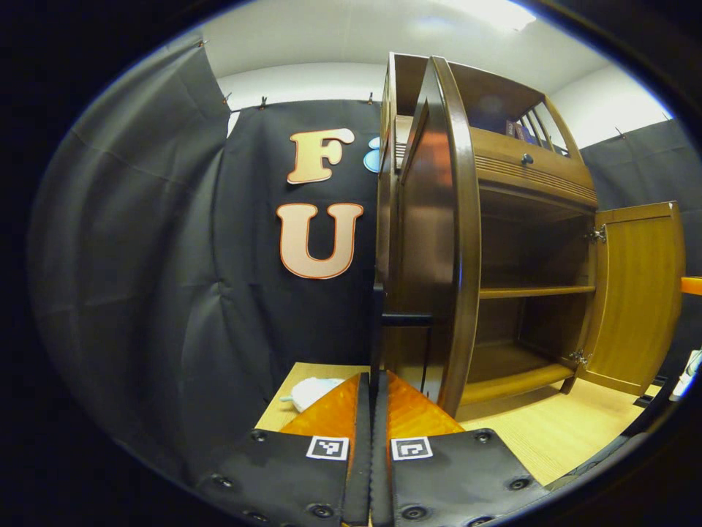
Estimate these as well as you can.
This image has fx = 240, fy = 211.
The camera sees the spot at (232, 219) at a depth of 0.38 meters.
The camera sees the spot at (295, 213) at a depth of 0.35 meters.
The camera sees the spot at (420, 425) at a depth of 0.07 meters.
